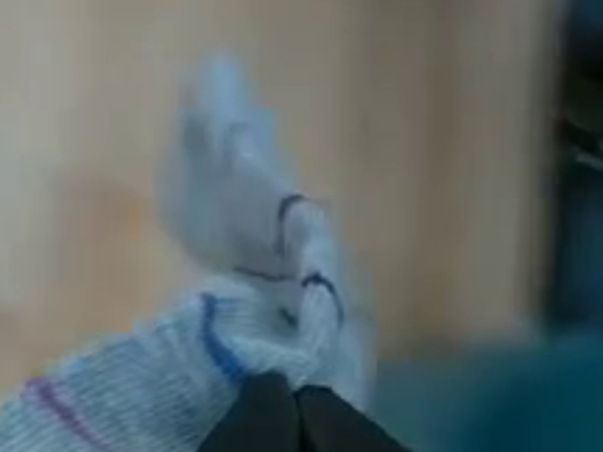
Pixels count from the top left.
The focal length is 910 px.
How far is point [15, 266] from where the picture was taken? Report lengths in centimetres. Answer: 29.6 cm
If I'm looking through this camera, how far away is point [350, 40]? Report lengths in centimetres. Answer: 39.4 cm
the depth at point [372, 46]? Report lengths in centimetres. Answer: 40.3 cm
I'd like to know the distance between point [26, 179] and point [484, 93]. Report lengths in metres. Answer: 0.238 m
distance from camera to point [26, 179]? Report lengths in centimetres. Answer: 29.9 cm
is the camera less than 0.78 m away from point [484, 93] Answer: Yes
